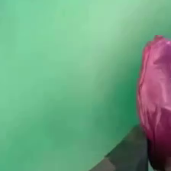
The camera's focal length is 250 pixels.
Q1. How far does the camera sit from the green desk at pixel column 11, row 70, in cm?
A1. About 14.8 centimeters.

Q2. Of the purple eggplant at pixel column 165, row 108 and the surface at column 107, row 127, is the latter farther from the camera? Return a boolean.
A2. True

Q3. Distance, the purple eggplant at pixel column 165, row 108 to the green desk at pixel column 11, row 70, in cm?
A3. About 9.4 centimeters.

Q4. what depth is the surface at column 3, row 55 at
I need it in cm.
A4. About 14.8 centimeters.

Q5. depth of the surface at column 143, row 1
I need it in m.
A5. About 0.127 meters.

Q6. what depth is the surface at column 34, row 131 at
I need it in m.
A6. About 0.152 meters.

